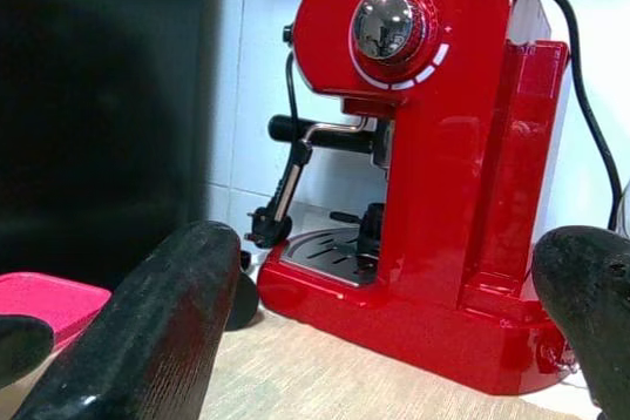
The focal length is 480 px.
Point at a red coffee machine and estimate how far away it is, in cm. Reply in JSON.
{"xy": [434, 51], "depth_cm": 30.9}
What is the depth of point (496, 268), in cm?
33.7
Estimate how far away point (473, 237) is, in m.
0.322
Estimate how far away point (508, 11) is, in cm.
28.9
